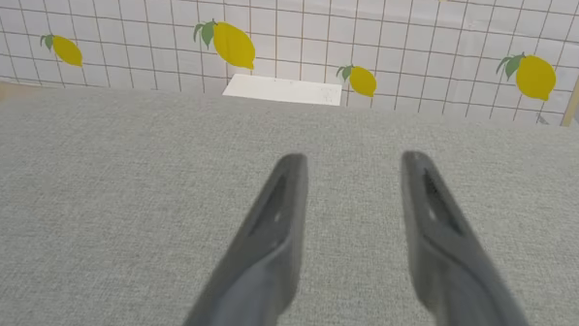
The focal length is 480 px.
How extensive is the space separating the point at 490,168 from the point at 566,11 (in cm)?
60.8

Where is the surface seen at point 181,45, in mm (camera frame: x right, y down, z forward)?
(-203, -225, 918)

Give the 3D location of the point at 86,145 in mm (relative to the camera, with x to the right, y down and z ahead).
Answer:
(-144, -14, 356)

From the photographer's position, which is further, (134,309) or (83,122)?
(83,122)

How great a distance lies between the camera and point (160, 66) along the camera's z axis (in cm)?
95.3

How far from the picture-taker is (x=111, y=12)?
90.1 centimetres

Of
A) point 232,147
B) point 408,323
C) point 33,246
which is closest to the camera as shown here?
point 408,323

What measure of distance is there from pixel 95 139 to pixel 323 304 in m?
0.220

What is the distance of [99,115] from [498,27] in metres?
0.693

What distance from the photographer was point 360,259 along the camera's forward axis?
26.0cm

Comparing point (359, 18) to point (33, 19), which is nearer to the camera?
point (359, 18)

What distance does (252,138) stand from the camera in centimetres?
36.6

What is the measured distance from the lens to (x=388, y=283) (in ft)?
0.808

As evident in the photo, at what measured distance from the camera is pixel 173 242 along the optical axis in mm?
273

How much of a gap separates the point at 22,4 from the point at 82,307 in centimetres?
86.7

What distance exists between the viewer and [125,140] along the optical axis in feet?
1.190

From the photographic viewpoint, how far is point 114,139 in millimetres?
363

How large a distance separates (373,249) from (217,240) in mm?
87

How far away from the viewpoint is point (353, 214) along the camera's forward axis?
0.952ft

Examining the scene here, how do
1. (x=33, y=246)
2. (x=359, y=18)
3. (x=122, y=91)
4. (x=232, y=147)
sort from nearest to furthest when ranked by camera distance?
(x=33, y=246) < (x=232, y=147) < (x=122, y=91) < (x=359, y=18)

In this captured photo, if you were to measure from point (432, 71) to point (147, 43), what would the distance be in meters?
0.542

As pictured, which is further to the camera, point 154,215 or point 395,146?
point 395,146

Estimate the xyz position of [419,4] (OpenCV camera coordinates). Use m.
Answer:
(0.227, -0.278, 0.805)
